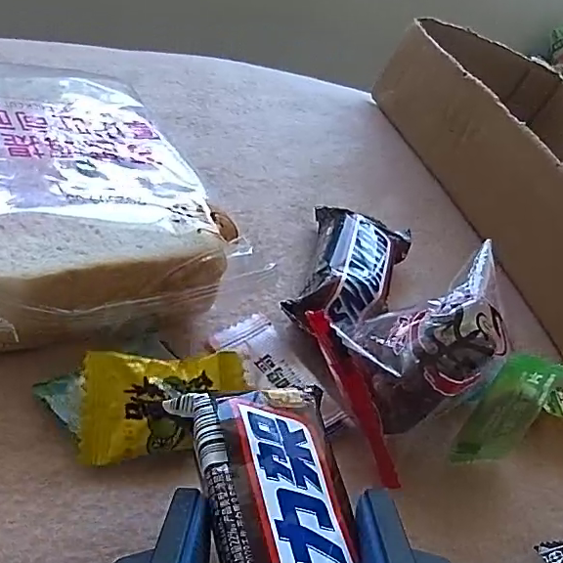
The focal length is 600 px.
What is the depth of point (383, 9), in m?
0.71
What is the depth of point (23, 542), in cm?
12.5
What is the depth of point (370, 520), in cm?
11.0
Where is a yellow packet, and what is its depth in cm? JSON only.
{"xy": [128, 423], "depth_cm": 14.3}
